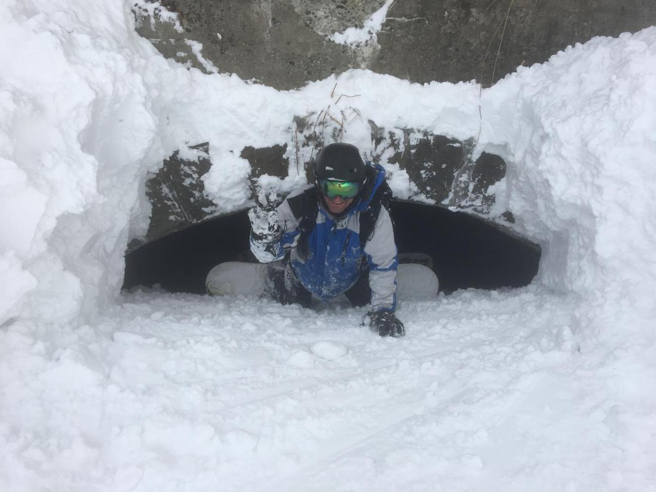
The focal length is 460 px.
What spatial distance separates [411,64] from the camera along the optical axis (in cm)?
345

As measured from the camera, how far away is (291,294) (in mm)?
4312

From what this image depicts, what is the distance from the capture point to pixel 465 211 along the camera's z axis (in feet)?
12.9

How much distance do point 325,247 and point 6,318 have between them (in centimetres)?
217

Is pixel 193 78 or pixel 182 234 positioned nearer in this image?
pixel 193 78

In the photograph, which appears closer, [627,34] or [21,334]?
[21,334]

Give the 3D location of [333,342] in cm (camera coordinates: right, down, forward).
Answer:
(4, 67, 316)

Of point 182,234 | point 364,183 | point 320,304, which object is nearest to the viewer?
point 364,183

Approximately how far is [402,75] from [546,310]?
6.65 ft

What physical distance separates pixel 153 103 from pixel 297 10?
119cm

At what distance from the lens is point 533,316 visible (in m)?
3.26

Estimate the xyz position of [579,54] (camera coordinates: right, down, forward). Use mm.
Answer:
(1815, -1384, 3299)

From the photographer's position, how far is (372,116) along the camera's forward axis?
11.5 feet

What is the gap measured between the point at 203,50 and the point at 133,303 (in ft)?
6.35

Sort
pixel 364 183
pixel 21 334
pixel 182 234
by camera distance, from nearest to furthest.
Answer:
pixel 21 334 → pixel 364 183 → pixel 182 234

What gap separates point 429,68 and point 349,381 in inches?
93.2

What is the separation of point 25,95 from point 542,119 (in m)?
3.19

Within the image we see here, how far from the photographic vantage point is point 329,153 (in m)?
3.07

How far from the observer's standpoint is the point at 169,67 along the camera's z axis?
10.6 feet

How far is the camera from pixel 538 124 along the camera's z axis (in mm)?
3264

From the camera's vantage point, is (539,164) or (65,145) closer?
(65,145)

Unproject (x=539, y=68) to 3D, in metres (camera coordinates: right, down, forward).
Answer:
(1.59, -1.33, 3.44)

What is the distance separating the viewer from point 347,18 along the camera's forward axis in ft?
10.7
